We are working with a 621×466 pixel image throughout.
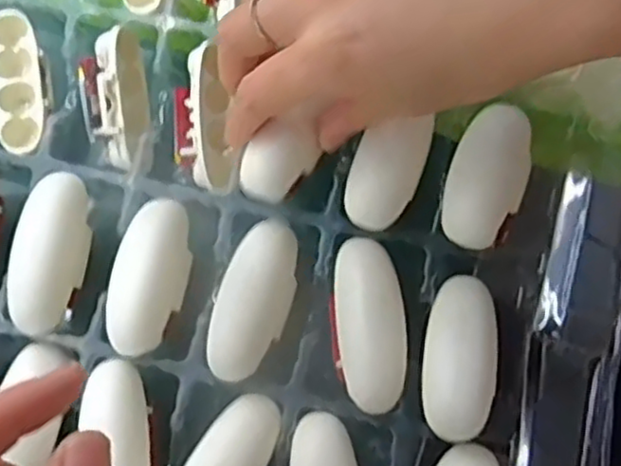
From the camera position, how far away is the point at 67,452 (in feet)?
0.536

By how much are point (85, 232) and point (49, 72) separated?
8.0 cm

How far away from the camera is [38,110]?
317mm

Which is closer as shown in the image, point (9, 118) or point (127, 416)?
point (127, 416)

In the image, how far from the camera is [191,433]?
287 mm

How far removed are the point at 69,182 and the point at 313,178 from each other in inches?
4.14

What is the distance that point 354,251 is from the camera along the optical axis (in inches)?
11.40

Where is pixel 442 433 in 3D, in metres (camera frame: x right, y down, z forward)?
(0.047, 0.071, 0.256)

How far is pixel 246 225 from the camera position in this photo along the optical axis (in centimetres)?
29.7

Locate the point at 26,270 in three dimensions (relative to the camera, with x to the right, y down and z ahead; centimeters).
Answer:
(-11.8, 1.6, 29.3)

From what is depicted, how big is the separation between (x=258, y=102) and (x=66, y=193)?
104mm

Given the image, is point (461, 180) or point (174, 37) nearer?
point (461, 180)

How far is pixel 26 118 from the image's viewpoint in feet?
1.043

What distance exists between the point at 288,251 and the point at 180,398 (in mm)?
74

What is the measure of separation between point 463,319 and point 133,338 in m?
0.131

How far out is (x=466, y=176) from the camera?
0.895ft

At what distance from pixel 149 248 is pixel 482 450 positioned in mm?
153

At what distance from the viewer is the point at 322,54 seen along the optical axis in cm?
22.1

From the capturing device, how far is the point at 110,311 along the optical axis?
0.933 ft

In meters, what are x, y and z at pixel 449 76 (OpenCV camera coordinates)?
(0.043, -0.048, 0.216)
